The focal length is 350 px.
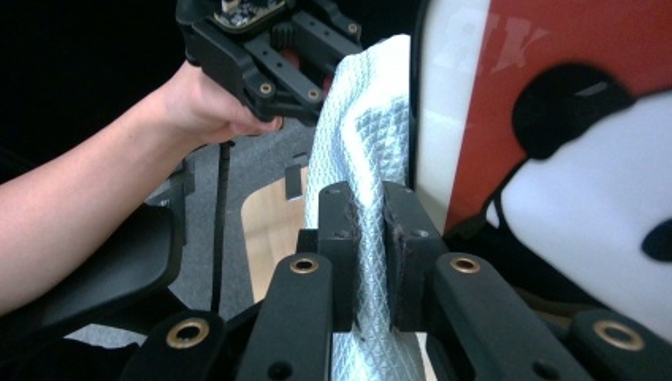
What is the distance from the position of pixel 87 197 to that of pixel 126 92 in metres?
0.943

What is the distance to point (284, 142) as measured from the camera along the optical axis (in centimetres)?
127.4

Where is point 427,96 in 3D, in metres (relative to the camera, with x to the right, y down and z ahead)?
(0.025, -0.026, 0.094)

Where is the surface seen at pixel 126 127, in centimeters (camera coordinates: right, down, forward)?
(-15.6, -4.7, 25.6)

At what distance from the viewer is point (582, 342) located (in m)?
0.053

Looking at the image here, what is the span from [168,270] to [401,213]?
0.264 metres

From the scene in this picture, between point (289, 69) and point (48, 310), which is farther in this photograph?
point (48, 310)

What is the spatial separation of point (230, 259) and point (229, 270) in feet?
0.123

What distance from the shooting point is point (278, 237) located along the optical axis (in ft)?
1.262

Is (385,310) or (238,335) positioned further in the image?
(385,310)

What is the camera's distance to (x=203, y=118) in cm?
23.0

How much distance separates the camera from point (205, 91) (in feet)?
0.703

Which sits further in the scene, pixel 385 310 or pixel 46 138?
pixel 46 138

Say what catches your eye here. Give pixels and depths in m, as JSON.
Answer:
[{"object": "pale blue cloth", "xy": [360, 135], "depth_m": 0.095}]

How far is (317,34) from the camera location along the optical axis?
7.28 inches

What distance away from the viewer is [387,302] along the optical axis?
0.279 feet

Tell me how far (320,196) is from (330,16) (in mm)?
142

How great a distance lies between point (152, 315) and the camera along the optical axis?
382 mm
